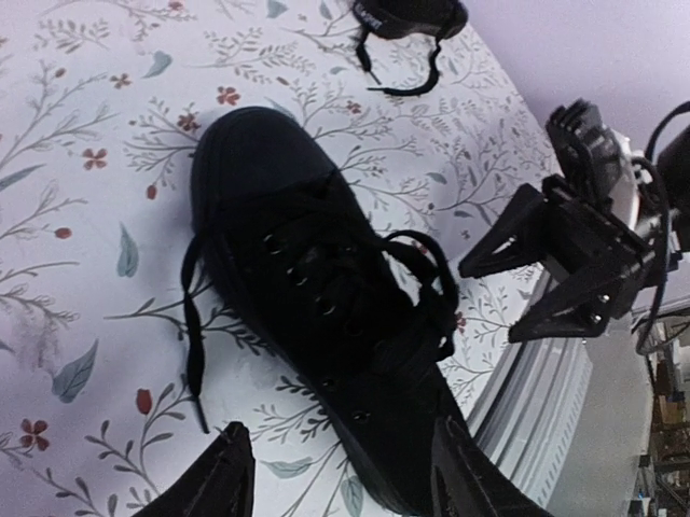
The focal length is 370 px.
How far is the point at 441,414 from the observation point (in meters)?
0.160

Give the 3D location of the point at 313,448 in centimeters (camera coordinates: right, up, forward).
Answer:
(-1.5, -10.2, 17.3)

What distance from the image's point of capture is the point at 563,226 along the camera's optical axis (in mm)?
216

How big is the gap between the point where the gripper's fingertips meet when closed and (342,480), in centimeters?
10.9

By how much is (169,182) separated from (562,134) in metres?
0.207

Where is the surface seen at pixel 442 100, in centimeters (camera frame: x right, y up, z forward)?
(10.9, 16.5, 36.4)

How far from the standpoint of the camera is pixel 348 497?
17.4cm

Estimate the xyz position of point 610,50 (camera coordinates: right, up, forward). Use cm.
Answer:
(45.6, 34.5, 44.1)

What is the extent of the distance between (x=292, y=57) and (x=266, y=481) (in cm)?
28.1

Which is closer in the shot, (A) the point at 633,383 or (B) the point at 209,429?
(B) the point at 209,429

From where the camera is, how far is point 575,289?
17.9 centimetres

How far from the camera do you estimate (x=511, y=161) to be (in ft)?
1.381

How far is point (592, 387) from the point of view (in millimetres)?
393

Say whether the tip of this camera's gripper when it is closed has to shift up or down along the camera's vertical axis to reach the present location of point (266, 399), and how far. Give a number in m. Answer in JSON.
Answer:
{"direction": "down", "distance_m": 0.020}

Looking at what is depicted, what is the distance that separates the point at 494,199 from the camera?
35.8 cm

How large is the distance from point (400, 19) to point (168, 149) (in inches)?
10.56

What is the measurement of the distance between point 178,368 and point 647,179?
0.324 m

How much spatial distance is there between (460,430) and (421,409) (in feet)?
0.241

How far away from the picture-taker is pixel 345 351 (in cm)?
14.9

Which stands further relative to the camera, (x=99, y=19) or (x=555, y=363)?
(x=555, y=363)

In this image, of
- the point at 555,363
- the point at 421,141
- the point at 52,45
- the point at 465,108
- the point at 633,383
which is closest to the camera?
the point at 52,45

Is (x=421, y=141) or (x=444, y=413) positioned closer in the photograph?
(x=444, y=413)

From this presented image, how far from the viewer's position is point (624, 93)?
465mm

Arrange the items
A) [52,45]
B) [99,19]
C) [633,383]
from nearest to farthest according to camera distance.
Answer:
[52,45] → [99,19] → [633,383]

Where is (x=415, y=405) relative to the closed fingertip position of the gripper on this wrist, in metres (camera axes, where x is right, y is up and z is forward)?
(0.033, -0.016, 0.059)

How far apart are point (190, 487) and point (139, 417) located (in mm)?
96

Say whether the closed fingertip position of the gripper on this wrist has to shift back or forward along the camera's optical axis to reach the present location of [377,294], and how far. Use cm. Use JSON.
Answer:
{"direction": "forward", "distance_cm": 6.8}
